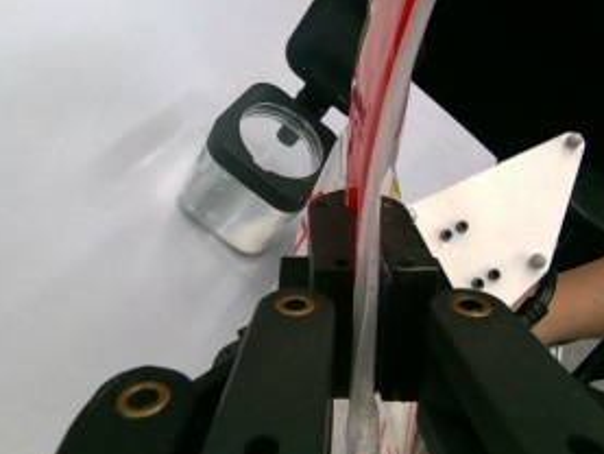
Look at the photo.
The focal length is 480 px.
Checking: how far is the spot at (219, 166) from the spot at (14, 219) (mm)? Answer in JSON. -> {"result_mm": 122}
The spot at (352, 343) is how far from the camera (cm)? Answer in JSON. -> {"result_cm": 8.4}
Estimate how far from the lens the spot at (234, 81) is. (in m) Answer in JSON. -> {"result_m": 0.410}
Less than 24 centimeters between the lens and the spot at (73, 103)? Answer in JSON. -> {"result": false}
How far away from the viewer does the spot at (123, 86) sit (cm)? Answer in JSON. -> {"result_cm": 35.3}
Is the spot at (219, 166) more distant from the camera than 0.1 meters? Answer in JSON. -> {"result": true}
